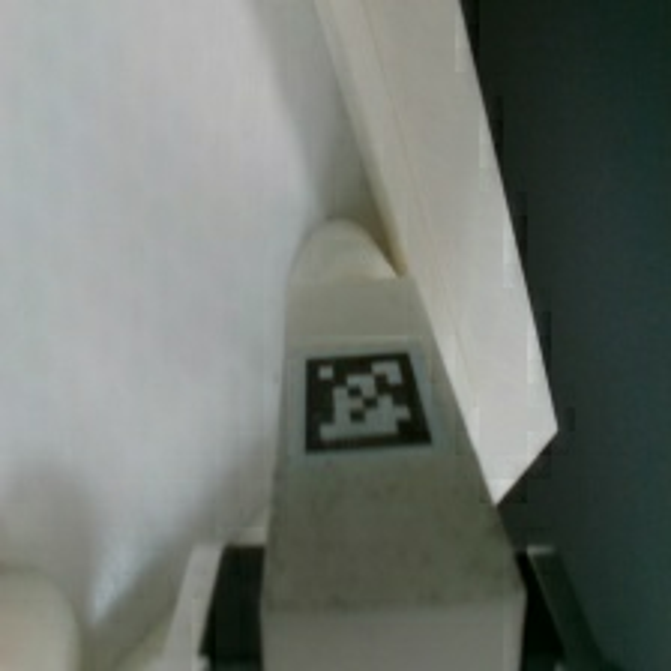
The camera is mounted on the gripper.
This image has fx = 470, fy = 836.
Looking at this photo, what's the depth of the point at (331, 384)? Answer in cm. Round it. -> The point at (331, 384) appears at a camera distance of 8 cm.
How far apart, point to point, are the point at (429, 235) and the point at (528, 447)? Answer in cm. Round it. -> The distance of the point at (429, 235) from the point at (528, 447) is about 5 cm.
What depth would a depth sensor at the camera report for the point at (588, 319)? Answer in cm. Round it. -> By my estimate, the point at (588, 319) is 17 cm from the camera.
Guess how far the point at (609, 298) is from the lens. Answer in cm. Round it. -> The point at (609, 298) lies at roughly 17 cm from the camera.
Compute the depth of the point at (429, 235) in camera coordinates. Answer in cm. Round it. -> Along the camera's viewing axis, the point at (429, 235) is 12 cm out.
